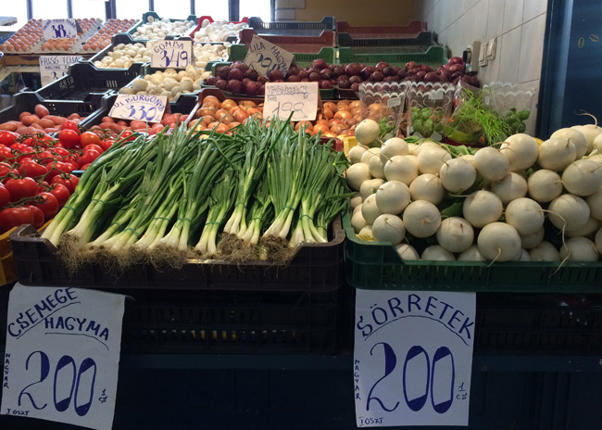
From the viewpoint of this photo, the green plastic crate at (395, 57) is 326 centimetres away.
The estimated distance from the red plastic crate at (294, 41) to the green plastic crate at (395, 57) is 59 centimetres.
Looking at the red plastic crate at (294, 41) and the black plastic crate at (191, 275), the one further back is the red plastic crate.
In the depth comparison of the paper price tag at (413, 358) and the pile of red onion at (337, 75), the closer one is the paper price tag.
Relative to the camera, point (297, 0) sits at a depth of 461 centimetres.
